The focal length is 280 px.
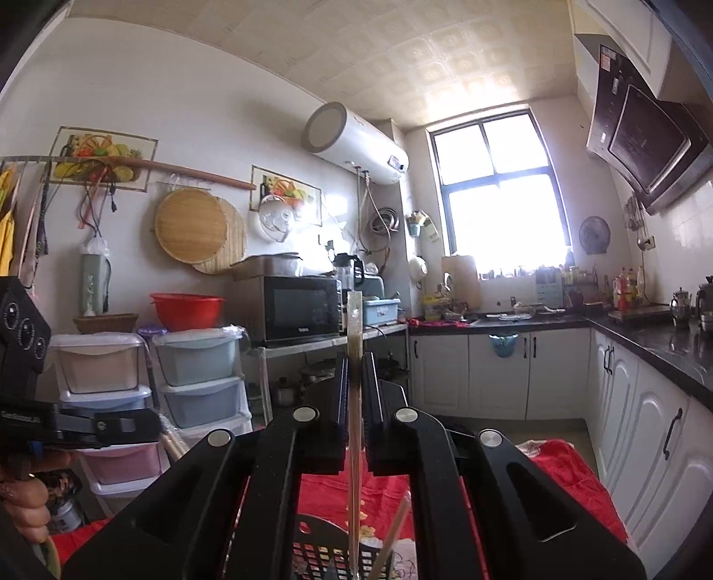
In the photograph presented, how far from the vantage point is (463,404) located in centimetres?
162.5

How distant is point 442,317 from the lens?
206.2 cm

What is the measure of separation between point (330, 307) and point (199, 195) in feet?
2.74

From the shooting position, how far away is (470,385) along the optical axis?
1598 mm

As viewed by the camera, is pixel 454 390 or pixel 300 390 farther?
pixel 454 390

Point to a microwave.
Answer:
[303,308]

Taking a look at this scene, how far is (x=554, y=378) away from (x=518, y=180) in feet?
5.45

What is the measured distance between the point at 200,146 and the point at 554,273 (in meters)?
2.49

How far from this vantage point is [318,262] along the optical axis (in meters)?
1.76

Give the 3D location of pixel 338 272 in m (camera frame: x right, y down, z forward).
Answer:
(-0.079, -0.112, 1.449)

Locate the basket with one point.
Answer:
[312, 549]

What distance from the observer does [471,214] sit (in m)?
2.23

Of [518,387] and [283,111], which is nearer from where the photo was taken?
[518,387]

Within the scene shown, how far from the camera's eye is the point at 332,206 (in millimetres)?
1914

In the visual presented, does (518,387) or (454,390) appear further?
(454,390)

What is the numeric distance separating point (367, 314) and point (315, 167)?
3.630ft

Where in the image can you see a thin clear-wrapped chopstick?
(173, 443)

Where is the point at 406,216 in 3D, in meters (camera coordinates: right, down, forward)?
(0.447, -0.659, 2.230)

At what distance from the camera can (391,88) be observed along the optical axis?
182.3 centimetres

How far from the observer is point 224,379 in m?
0.84
